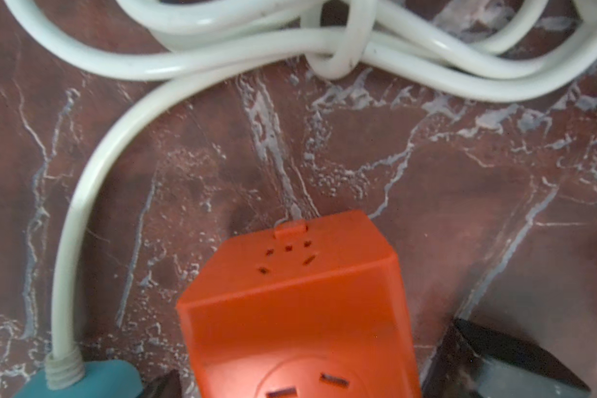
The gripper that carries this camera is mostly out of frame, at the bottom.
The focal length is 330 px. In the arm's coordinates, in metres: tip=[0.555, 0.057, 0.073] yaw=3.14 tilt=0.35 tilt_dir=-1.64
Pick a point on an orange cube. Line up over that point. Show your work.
Orange cube: at (301, 313)
Going straight down, the gripper lands at: (308, 392)
Gap right in the image: about -0.003 m
Gap up in the image: about 0.026 m
Image right, in the arm's axes = (cos(yaw), sin(yaw)) = (cos(3.14), sin(3.14)) = (-1.000, 0.002)
Image up, in the arm's axes = (-sin(yaw), cos(yaw)) = (-0.002, -1.000)
Move = gap right * image right + gap up * image up = -0.003 * (-1.000, 0.002) + 0.026 * (-0.002, -1.000) = (0.003, -0.026) m
Target = tip + move = (0.555, 0.057) + (0.003, -0.026) = (0.558, 0.031) m
Length of the move = sqrt(0.003^2 + (-0.026)^2) = 0.026 m
Lined up already (within 0.02 m)? 0.026 >= 0.02, so no
